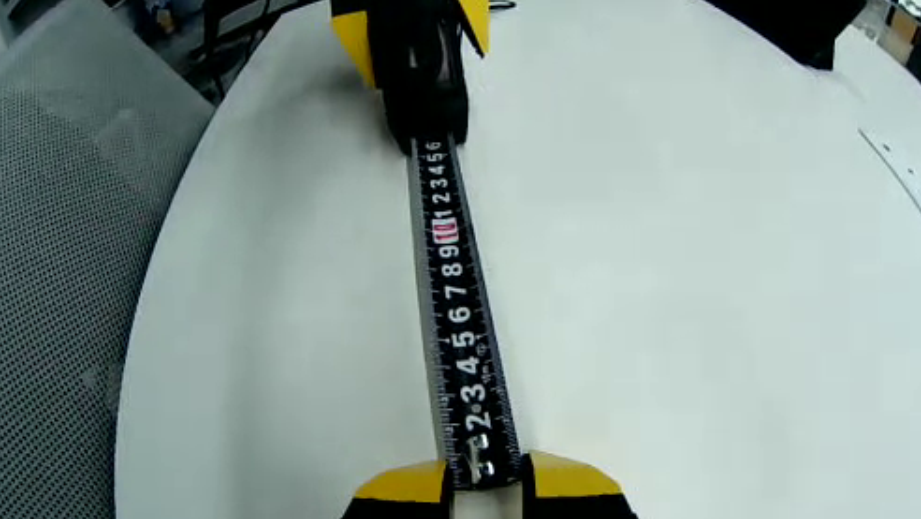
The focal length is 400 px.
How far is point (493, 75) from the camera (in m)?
0.256
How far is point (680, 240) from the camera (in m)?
0.169
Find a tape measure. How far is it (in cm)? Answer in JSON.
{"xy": [470, 401], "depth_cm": 12.6}
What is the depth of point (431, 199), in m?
0.177
